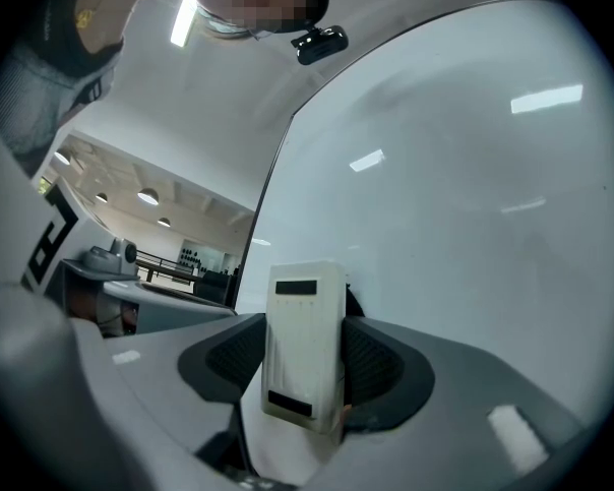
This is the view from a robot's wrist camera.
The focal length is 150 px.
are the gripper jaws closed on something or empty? closed on something
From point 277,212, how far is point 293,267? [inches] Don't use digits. eight inches
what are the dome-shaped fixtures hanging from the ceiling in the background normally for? lighting the room
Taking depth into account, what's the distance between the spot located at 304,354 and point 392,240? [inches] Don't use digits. four inches
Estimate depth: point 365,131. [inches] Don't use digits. seven inches
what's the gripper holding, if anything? a white plastic block-like object with two black strips
